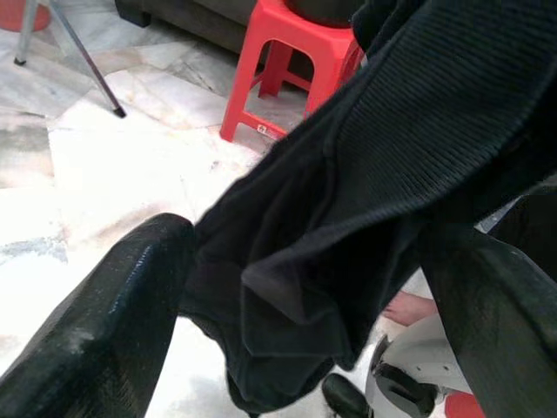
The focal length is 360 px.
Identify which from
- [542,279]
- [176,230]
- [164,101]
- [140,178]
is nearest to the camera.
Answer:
[542,279]

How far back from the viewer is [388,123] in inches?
3.33

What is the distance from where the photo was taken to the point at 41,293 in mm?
734

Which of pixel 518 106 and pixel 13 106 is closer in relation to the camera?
pixel 518 106

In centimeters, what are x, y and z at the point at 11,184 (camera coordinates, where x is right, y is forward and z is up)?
(-67.7, 86.9, 5.8)

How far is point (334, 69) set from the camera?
2.974 feet

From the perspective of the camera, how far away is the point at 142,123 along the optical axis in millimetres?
1087

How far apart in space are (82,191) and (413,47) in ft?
3.24

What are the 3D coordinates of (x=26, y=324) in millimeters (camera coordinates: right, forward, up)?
(-512, 694, -234)

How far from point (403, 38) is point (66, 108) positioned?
47.76 inches

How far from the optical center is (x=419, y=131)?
8.0cm

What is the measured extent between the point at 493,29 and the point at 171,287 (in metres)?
0.09

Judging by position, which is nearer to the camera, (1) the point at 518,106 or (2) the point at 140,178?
(1) the point at 518,106

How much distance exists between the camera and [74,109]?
105.4 cm

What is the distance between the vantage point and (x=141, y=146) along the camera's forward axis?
102.9cm

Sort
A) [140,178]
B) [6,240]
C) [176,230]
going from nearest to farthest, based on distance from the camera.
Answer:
[176,230], [6,240], [140,178]

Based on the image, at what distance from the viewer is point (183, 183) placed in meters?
0.99

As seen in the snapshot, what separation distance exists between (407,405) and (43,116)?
1.15m

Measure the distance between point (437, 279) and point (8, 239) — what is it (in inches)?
37.86

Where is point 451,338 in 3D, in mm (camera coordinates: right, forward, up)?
(40, 82, -31)

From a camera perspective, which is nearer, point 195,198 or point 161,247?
point 161,247

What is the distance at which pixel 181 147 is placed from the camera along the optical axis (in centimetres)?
106.6

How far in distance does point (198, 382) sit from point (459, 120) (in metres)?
0.76
